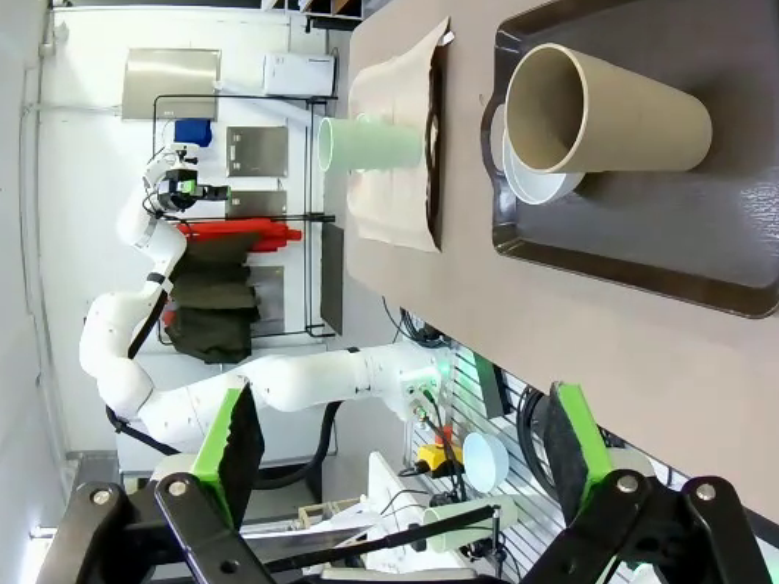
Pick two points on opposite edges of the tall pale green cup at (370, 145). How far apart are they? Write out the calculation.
Real span ≈ 8.2 cm
Endpoints: (369, 116), (372, 168)
Span in pixels = √((372 − 369)² + (168 − 116)²) = 52 px
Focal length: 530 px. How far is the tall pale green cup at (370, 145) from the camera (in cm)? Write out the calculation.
Depth = focal length × real span ÷ span in pixels = 530 × 8.2 ÷ 52 = 83.6 cm
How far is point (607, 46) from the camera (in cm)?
47.4
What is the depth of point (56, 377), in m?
3.81
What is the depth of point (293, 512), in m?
5.05
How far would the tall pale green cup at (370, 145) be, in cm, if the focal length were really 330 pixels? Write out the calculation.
Depth = focal length × real span ÷ span in pixels = 330 × 8.2 ÷ 52 = 52.0 cm
